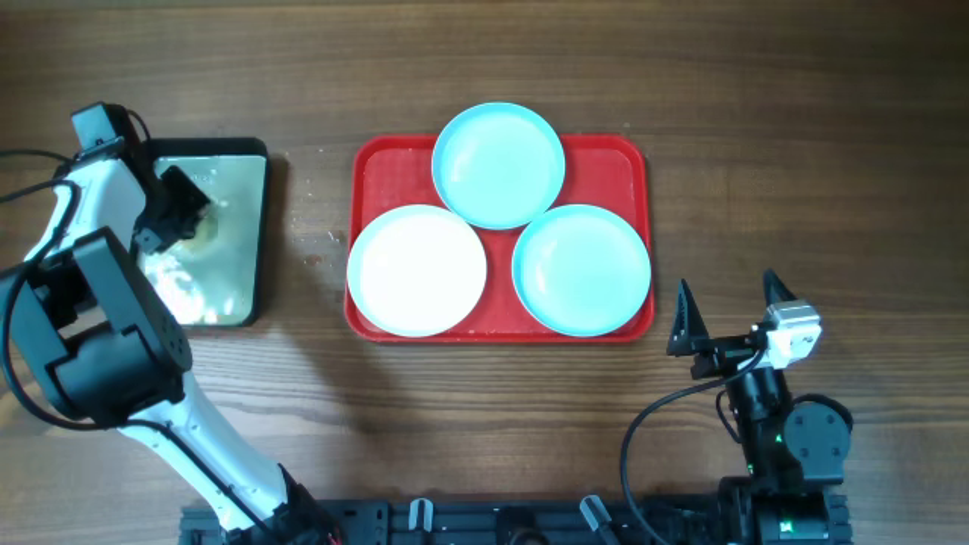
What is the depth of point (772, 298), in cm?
74.8
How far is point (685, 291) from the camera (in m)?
0.720
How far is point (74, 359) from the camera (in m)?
0.502
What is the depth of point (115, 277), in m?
0.499
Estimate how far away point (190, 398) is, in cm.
55.5
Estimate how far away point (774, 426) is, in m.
0.613
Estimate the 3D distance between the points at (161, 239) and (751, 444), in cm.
71.0
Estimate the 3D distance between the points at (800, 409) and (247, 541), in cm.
52.6
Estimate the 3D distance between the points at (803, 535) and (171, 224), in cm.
75.6
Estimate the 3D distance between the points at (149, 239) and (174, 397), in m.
0.381
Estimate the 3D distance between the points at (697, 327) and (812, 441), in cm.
15.0
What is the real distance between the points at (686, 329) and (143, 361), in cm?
48.9
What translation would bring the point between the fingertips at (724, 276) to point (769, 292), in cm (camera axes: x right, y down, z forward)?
5.0, 1.8, 0.4
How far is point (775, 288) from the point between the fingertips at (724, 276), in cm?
5.4
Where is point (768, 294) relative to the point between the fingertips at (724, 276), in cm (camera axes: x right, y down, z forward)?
5.0, 2.0, 0.6
